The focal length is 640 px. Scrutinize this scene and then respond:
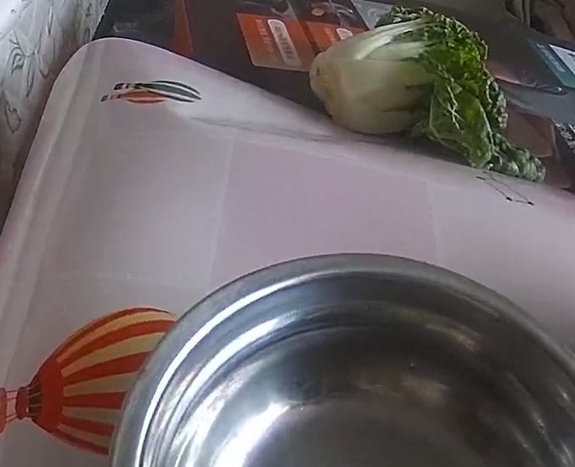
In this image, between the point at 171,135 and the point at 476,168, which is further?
the point at 476,168

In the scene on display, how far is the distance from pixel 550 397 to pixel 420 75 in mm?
260

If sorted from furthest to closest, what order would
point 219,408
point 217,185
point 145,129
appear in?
point 145,129 → point 217,185 → point 219,408

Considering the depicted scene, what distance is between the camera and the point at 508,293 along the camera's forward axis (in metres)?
0.288

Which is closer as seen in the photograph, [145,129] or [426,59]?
[145,129]

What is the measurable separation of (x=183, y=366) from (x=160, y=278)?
0.098 metres

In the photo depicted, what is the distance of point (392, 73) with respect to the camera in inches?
15.89

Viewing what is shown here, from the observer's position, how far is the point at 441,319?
0.199 m

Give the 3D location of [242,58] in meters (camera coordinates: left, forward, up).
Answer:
(0.031, 0.500, 0.143)

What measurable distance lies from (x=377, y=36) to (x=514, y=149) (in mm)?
118

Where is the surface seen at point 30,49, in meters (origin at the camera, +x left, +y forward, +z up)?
(0.210, 0.503, 0.169)

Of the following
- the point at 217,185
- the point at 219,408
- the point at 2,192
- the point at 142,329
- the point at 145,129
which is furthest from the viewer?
the point at 2,192

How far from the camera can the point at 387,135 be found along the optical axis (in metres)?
0.421

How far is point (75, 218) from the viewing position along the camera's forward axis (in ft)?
0.905

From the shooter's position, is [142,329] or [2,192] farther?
[2,192]

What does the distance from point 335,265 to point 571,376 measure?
8.6 cm

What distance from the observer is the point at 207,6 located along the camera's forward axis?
1.847ft

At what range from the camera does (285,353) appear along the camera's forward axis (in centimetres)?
18.0

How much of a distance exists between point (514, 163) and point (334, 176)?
0.536ft

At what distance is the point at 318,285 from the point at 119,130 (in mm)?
187

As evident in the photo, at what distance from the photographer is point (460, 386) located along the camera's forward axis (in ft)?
0.652

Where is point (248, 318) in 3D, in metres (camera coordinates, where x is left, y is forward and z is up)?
(0.011, 0.172, -0.023)

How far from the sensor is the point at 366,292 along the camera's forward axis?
7.56 inches
